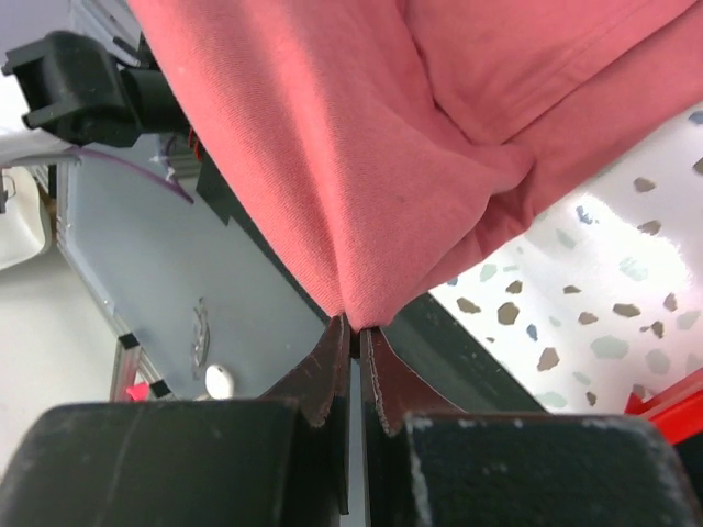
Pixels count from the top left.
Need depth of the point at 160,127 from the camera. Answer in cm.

43.7

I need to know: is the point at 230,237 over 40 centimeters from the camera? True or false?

True.

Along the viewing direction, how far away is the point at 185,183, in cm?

52.0

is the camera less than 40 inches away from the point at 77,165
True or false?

True.

